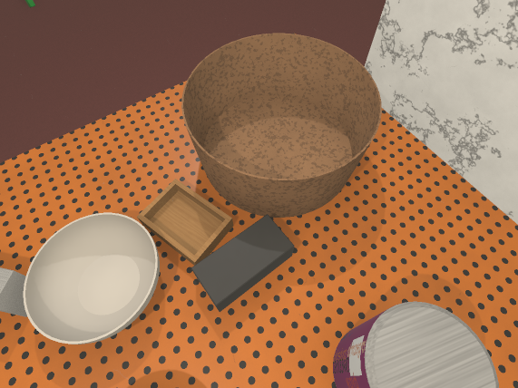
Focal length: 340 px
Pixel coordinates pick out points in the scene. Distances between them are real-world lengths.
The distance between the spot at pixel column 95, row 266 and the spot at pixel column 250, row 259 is 6.1 inches.
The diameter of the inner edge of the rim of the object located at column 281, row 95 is 7.5 inches.
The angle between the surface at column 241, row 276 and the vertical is 90°.
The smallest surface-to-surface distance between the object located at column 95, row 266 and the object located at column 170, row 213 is 0.4 inches.
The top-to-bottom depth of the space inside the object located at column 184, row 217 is 0.6 inches.
